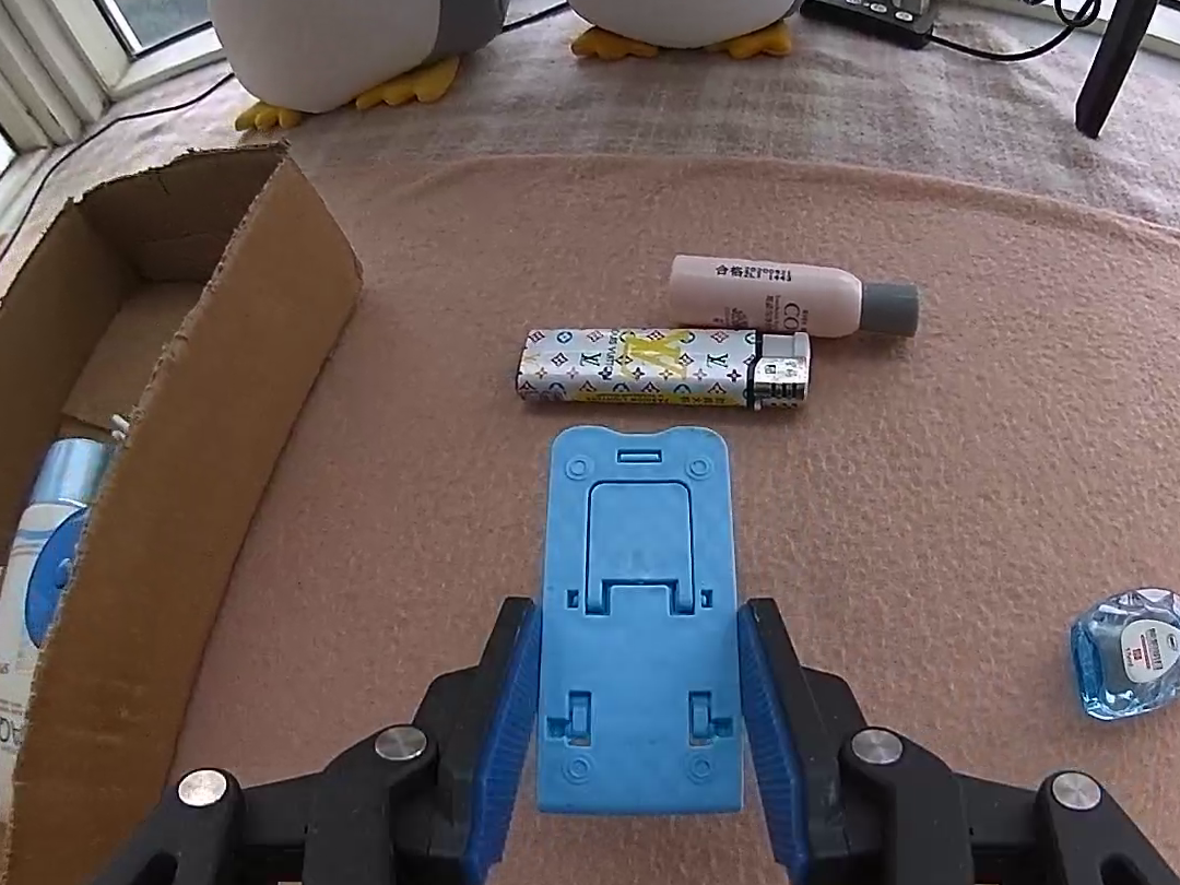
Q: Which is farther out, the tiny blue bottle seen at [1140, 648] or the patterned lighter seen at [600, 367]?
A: The patterned lighter.
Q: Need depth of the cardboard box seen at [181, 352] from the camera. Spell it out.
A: One hundred forty-four millimetres.
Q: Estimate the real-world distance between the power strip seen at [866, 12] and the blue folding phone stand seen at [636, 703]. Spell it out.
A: Three hundred twenty-four millimetres.
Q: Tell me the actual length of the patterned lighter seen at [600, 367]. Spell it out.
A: Eighty millimetres.
